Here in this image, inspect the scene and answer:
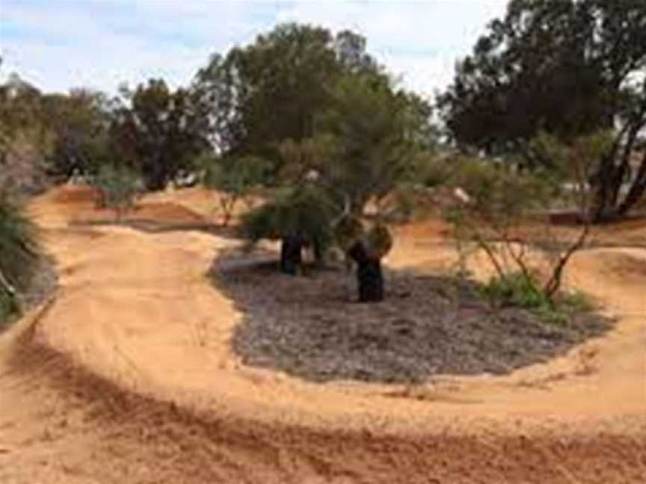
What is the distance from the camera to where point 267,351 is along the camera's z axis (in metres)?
13.6

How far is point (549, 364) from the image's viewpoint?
13.1 m

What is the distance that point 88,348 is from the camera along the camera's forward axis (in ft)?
43.2

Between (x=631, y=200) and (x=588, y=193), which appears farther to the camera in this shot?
(x=631, y=200)

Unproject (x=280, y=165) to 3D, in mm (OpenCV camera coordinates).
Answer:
(-1207, -2190, 41156)

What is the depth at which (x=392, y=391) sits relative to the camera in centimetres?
1152

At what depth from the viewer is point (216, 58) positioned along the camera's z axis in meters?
56.1

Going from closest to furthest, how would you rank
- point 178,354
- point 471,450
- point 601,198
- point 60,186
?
point 471,450 → point 178,354 → point 601,198 → point 60,186

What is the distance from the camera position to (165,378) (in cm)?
1181

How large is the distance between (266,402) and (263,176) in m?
28.6

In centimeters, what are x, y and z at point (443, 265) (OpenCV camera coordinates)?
(189, 37, 2272)

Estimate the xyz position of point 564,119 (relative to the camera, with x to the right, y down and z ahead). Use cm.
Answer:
(639, -326, 3816)

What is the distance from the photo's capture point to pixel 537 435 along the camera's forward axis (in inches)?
376

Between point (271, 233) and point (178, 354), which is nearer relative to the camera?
point (178, 354)

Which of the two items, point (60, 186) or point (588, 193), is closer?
point (588, 193)

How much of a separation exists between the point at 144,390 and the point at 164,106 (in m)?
48.8

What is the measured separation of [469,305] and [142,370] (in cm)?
576

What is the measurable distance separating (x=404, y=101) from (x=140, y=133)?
39974mm

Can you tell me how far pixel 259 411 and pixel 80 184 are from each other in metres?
52.3

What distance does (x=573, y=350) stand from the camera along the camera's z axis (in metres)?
14.0

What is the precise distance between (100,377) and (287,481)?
10.0 ft

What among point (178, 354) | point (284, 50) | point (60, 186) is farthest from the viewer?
point (60, 186)

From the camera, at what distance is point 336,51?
51.9m
